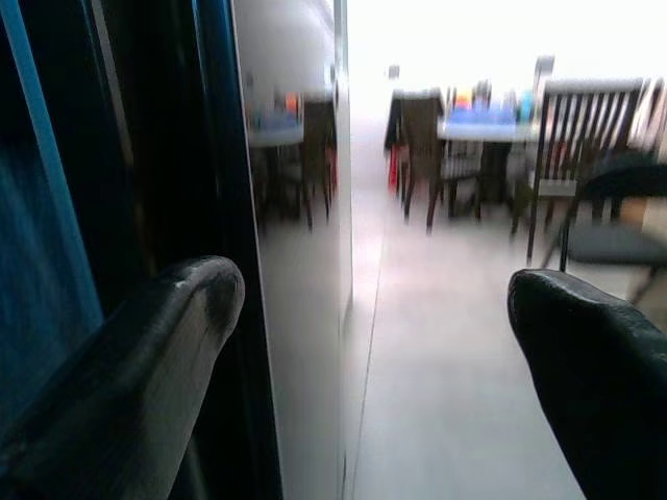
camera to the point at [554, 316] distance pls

about 0.083 meters

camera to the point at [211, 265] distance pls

about 0.091 meters

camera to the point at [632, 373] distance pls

about 0.062 meters

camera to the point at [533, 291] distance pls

about 0.091 meters

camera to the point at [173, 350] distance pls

about 0.066 meters

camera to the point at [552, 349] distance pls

about 0.083 meters

